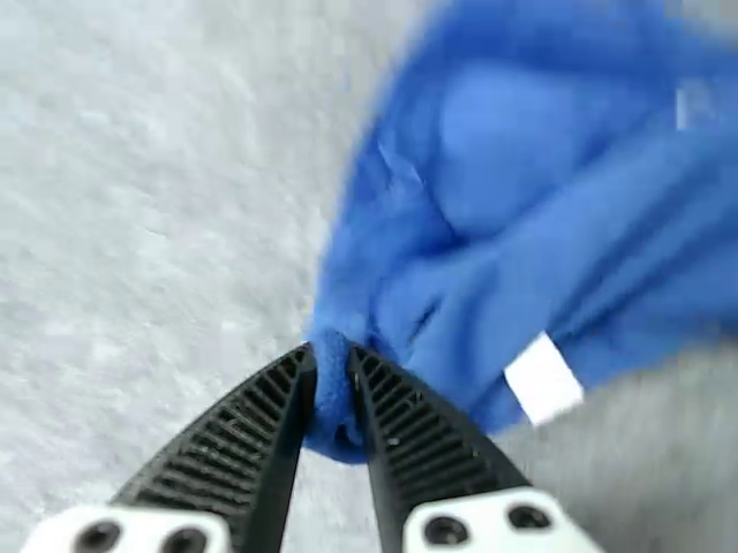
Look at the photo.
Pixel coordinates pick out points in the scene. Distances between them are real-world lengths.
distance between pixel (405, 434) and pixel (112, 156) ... 0.149 meters.
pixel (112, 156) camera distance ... 0.187 meters.
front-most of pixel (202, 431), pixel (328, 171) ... Pixel (202, 431).
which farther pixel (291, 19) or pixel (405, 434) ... Pixel (291, 19).
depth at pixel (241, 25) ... 0.174 meters.
